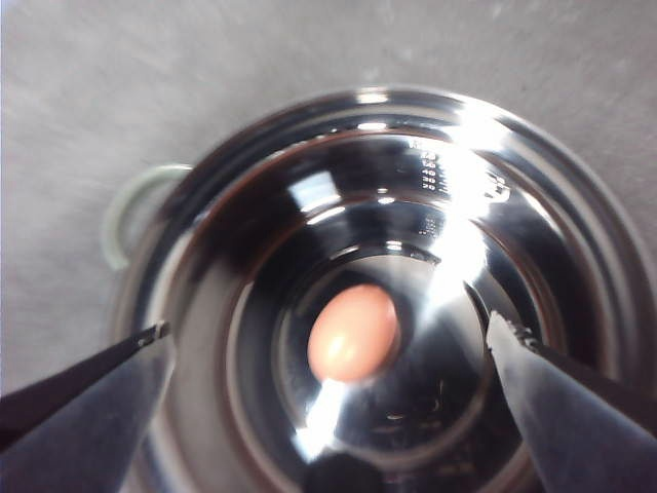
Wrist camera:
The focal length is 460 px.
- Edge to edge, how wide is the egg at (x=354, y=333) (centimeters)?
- 5.0cm
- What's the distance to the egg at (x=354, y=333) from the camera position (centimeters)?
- 24.5cm
